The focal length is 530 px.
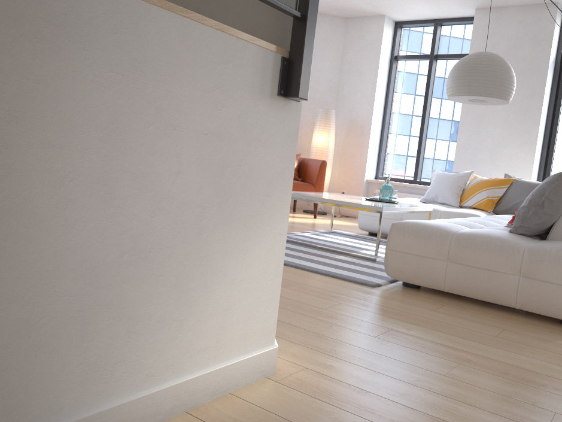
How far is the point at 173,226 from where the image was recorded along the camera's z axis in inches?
53.4

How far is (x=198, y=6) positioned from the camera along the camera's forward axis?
1.65m

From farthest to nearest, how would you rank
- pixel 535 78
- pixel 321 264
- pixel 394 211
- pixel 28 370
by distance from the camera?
1. pixel 535 78
2. pixel 394 211
3. pixel 321 264
4. pixel 28 370

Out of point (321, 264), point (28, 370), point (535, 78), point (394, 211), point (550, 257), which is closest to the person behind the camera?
point (28, 370)

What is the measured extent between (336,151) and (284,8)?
677 centimetres

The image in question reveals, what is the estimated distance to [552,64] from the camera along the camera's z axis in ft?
21.7

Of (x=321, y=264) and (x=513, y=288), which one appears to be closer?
(x=513, y=288)

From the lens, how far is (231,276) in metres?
1.57

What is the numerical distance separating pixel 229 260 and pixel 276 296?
0.30 metres

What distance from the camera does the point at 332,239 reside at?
5.18 metres

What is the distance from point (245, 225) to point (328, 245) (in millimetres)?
3266

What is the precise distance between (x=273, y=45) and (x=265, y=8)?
19 cm

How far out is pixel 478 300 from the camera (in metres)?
3.27

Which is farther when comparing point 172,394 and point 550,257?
point 550,257

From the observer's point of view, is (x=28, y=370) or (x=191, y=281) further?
(x=191, y=281)

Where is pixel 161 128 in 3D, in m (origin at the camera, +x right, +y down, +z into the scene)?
(-0.29, -0.20, 1.28)

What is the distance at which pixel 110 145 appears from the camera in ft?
3.84

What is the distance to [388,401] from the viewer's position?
5.52 feet

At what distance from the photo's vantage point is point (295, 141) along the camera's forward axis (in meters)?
1.73

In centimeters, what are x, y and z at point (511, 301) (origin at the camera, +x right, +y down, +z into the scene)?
(130, 51, 298)

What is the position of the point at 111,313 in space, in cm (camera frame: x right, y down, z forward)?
(-39, 24, 124)

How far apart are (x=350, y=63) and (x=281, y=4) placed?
685 centimetres

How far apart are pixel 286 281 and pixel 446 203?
3.33 meters
